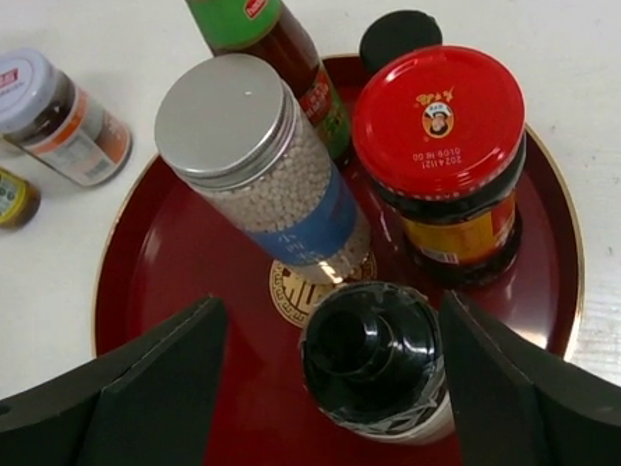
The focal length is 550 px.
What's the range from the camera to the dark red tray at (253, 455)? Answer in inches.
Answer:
12.5
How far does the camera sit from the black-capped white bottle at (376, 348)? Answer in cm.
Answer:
17.5
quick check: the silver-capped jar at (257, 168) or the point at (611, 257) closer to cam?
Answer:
silver-capped jar at (257, 168)
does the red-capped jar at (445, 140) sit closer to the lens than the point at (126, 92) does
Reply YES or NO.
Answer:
YES
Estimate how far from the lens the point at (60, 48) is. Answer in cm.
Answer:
52.9
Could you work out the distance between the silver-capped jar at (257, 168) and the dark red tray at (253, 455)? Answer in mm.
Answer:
185
